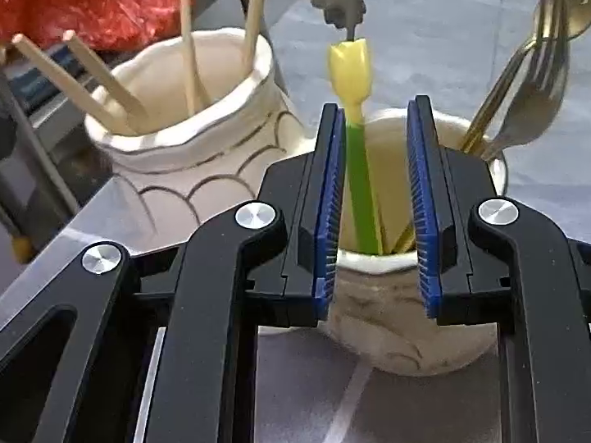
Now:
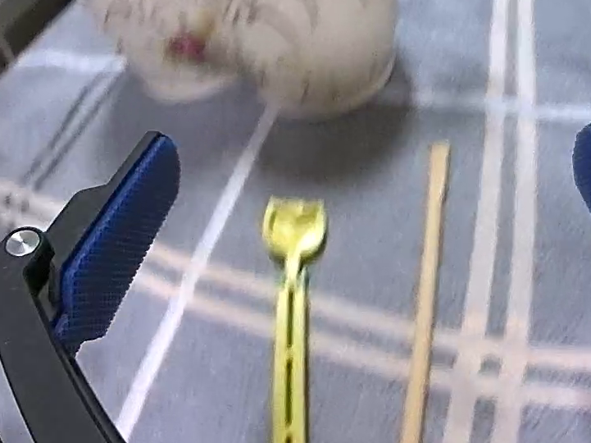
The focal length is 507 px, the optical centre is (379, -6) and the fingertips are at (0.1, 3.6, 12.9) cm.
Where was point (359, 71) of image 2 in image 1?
[473, 344]
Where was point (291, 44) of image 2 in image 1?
[407, 343]
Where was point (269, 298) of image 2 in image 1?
out of view
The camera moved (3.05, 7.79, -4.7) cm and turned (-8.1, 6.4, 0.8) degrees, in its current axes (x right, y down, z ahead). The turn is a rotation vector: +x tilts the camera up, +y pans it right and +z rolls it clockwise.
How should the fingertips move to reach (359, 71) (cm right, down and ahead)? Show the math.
Match in image 1: (473, 344)
Lens distortion: too large to triangulate
Estimated depth ≈ 22.9 cm
Right of the camera = (x - centre x) × depth / focal length = (359 - 379) × 22.9 / 507 = -0.9 cm
Down from the camera = (y - centre y) × depth / focal length = (71 - (-6)) × 22.9 / 507 = 3.5 cm
From the fingertips = (right, down, depth) - fingertips = (-0.9, 3.5, 22.9) - (0.1, 3.6, 12.9) = (-1.0, -0.1, 10.0) cm
Between the fingers? no
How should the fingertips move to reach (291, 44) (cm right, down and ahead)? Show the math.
Match in image 1: (407, 343)
Lens distortion: too large to triangulate
Estimated depth ≈ 20.7 cm
Right of the camera = (x - centre x) × depth / focal length = (291 - 379) × 20.7 / 507 = -3.6 cm
Down from the camera = (y - centre y) × depth / focal length = (44 - (-6)) × 20.7 / 507 = 2.0 cm
From the fingertips = (right, down, depth) - fingertips = (-3.6, 2.0, 20.7) - (0.1, 3.6, 12.9) = (-3.7, -1.6, 7.8) cm
Between the fingers? no
